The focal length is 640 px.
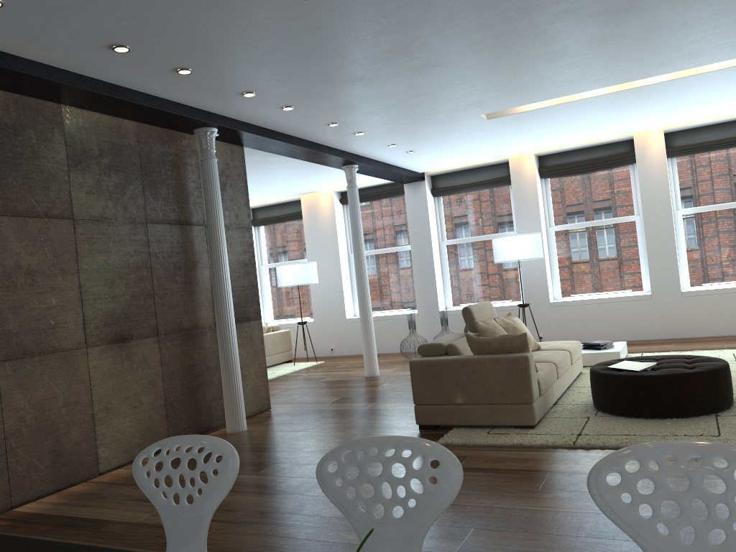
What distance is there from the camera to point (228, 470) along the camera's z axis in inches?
74.9

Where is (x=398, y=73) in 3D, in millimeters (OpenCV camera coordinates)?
(258, -1707, 5378)

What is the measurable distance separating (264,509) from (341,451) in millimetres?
2223

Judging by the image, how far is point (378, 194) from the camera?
11.4 metres

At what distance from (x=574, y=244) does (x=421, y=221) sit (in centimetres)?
251

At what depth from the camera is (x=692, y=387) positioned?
4709mm

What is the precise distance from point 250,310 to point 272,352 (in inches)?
166

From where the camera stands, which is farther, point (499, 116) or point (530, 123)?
point (530, 123)

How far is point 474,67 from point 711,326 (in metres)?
5.80

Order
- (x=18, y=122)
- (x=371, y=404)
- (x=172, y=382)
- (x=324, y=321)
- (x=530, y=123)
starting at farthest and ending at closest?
(x=324, y=321)
(x=530, y=123)
(x=371, y=404)
(x=172, y=382)
(x=18, y=122)

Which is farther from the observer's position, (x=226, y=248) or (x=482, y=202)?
(x=482, y=202)

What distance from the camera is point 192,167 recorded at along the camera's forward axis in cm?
624

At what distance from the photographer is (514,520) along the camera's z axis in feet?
10.5

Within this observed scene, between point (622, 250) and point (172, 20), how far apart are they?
7809 millimetres

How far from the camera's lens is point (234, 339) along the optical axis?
6066mm

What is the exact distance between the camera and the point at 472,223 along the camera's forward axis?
35.4 ft

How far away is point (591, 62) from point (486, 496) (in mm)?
3970

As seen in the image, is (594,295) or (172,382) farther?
(594,295)

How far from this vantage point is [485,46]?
4.95 meters

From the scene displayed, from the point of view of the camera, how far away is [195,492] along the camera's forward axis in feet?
6.39

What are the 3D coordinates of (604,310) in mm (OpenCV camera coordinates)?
(3549, 522, 9552)

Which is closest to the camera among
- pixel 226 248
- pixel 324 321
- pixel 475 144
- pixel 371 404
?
pixel 226 248

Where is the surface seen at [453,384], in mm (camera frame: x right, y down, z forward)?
(693, 879, 5146)
